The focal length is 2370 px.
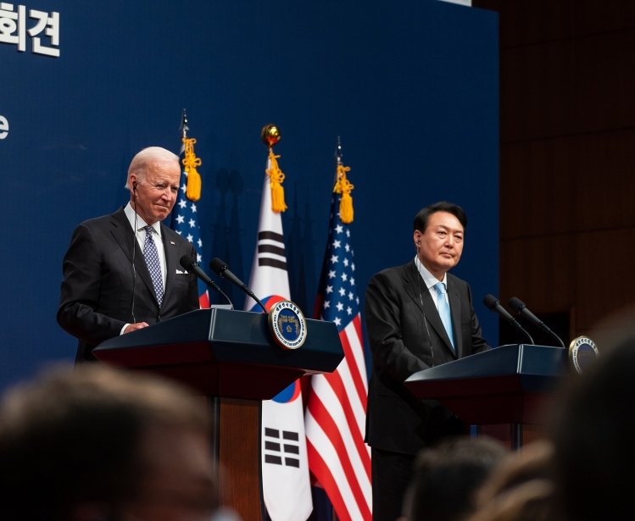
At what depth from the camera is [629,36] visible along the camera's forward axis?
18484 millimetres

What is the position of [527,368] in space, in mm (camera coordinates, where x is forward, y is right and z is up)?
(8109, 720, -372)

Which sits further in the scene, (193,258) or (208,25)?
(208,25)

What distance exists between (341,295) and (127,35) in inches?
67.3

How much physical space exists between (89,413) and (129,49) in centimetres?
1016

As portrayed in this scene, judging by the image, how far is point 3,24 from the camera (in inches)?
415

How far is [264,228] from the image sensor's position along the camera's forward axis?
1150 centimetres

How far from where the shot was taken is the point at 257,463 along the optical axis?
7352 mm

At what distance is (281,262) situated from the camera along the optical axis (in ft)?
37.9

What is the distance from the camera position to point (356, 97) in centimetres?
1309

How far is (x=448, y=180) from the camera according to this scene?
1362cm

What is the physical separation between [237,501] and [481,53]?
23.9ft

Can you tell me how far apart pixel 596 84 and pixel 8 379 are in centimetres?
956

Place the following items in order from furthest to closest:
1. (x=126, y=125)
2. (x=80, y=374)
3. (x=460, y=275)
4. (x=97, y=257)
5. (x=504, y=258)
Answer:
(x=504, y=258) → (x=460, y=275) → (x=126, y=125) → (x=97, y=257) → (x=80, y=374)

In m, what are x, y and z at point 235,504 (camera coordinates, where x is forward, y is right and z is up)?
(7.21, -0.25, -0.74)

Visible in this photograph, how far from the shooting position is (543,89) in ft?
63.8

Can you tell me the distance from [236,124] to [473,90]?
2379 mm

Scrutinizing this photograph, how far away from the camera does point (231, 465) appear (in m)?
7.21

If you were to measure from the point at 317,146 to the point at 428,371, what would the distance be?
4333 millimetres

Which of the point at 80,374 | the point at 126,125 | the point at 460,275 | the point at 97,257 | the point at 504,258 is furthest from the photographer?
the point at 504,258

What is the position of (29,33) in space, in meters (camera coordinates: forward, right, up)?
(10.66, -1.30, 1.02)

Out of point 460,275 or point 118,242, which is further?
point 460,275
